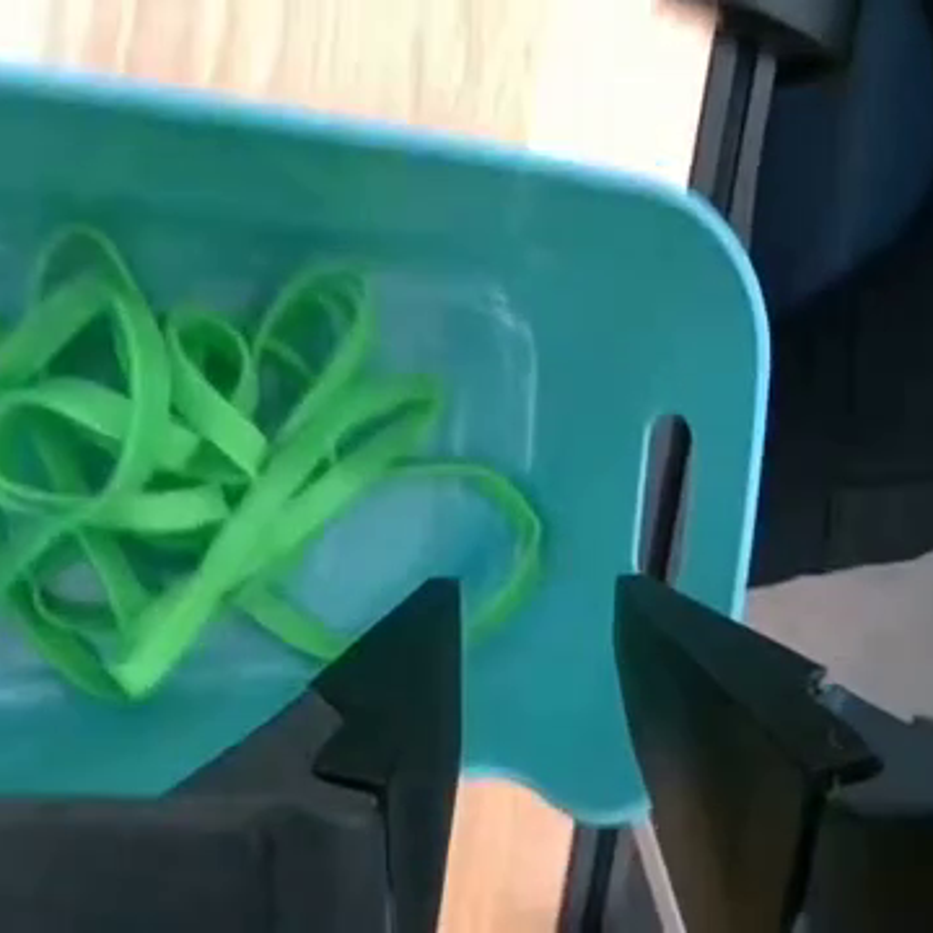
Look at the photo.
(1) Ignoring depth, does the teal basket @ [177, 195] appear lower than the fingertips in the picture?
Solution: no
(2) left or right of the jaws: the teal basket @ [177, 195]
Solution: left
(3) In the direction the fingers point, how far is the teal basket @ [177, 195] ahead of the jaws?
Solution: 4.0 cm
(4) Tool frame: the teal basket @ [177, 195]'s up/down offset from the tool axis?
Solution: up 5.2 cm
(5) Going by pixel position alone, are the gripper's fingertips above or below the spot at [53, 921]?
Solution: above
